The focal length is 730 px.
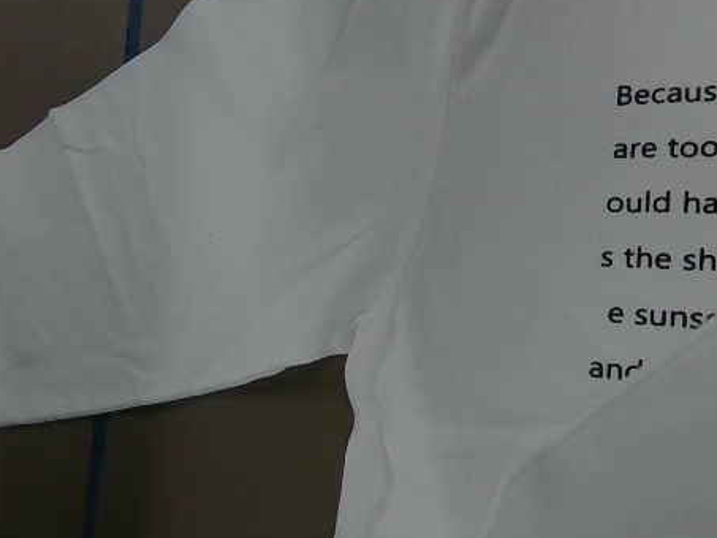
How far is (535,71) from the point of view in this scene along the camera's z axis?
0.316 metres

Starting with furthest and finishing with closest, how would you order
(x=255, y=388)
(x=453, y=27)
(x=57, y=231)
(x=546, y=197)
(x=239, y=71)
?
(x=57, y=231) → (x=239, y=71) → (x=255, y=388) → (x=453, y=27) → (x=546, y=197)

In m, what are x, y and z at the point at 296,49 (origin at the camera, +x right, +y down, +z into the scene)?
(-0.032, -0.113, 0.376)

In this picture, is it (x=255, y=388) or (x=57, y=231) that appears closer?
(x=255, y=388)

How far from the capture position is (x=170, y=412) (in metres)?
0.387

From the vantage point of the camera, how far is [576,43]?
30.9 cm

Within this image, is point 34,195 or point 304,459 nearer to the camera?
point 304,459

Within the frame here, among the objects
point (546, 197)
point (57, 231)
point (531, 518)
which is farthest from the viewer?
point (57, 231)

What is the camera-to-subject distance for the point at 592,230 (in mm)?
297

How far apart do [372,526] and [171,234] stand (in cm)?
18.5

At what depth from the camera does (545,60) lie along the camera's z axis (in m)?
0.315

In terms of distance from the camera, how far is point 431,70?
1.113ft

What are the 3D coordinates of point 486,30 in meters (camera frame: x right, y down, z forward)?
(0.058, -0.109, 0.329)

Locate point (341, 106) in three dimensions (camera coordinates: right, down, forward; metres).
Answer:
(-0.008, -0.080, 0.359)

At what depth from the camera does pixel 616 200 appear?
294 mm

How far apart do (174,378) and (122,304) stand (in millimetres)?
56

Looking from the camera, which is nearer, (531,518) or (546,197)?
(531,518)

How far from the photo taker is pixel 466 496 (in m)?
0.307

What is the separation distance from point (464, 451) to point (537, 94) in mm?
157

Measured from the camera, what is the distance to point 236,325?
373 millimetres

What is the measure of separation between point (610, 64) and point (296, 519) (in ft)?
0.811

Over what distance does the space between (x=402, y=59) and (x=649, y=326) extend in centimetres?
16.7

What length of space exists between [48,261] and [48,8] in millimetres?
164
